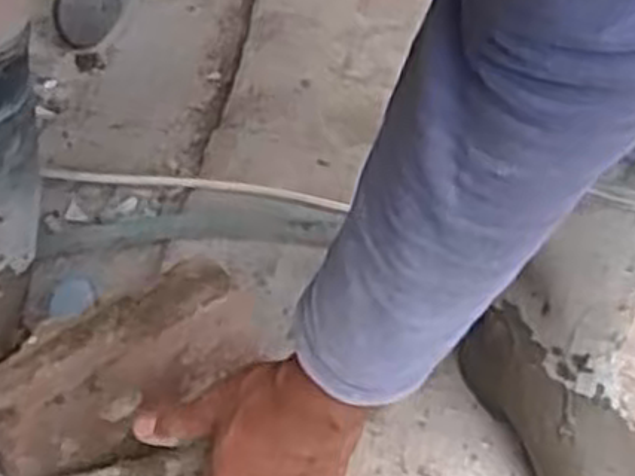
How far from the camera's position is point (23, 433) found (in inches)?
27.24

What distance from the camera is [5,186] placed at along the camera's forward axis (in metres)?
0.687

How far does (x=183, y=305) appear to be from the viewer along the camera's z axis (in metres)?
0.749

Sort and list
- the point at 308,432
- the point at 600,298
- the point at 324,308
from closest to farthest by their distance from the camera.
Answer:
the point at 324,308, the point at 308,432, the point at 600,298

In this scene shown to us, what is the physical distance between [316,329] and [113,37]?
2.438 ft

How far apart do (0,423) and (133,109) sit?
1.693 ft

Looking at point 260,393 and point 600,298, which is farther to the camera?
point 600,298

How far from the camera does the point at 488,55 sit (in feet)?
1.244

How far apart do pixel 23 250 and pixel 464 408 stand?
371mm

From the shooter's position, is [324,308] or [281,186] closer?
[324,308]

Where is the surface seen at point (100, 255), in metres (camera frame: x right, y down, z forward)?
(-0.194, 0.015, 0.941)

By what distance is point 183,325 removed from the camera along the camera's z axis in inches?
29.15

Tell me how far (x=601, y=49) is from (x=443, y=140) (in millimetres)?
74

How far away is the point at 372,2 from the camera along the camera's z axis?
1230 mm

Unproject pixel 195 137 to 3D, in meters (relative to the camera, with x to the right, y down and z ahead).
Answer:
(-0.126, -0.103, 1.096)

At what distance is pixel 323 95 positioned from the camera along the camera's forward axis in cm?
113.0

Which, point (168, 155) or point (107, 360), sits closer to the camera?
point (107, 360)

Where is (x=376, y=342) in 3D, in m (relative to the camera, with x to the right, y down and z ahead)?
(0.028, 0.050, 0.508)

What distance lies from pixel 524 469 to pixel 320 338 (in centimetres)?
35.3

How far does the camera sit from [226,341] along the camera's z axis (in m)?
0.768

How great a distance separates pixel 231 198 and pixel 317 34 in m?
0.284

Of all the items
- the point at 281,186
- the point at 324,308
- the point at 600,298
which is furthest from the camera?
the point at 281,186

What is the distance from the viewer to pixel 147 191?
3.363ft
